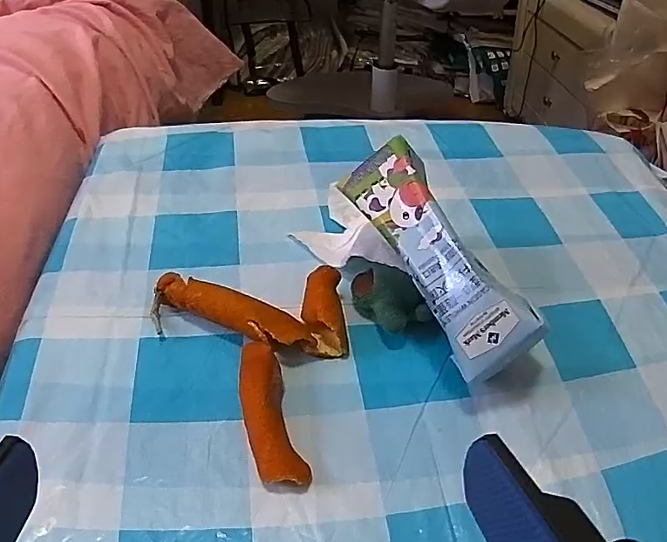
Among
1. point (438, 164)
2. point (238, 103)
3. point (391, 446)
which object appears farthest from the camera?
point (238, 103)

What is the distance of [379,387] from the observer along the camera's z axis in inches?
10.36

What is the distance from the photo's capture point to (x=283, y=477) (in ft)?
0.695

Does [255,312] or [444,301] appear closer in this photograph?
[444,301]

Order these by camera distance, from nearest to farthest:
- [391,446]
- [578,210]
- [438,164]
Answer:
[391,446] < [578,210] < [438,164]

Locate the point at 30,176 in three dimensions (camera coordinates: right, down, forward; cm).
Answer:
(-22.0, -7.2, 34.6)

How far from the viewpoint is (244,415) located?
0.762ft

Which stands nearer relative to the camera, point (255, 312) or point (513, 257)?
point (255, 312)

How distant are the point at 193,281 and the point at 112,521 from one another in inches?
5.23

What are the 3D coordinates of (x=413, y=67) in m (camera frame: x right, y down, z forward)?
(0.255, -0.606, 1.529)

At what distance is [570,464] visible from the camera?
23.1 centimetres

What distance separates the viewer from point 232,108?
1429 millimetres

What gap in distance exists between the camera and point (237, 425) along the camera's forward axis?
240mm

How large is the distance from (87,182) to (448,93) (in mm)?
921

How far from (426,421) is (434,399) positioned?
1.4cm

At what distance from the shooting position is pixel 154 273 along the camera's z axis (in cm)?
31.2

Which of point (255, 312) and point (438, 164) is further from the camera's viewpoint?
point (438, 164)

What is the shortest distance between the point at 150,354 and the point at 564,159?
37.4 cm

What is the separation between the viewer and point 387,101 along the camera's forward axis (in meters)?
0.989

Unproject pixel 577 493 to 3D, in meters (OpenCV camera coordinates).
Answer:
(0.119, 0.101, 0.220)

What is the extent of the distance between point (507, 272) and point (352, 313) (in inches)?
4.28

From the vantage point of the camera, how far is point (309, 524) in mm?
206

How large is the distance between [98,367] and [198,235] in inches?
4.64
